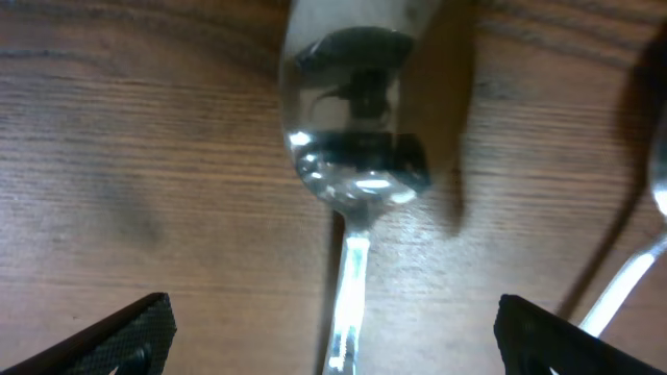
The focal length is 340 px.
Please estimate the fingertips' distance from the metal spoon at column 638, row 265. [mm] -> approx 111 millimetres
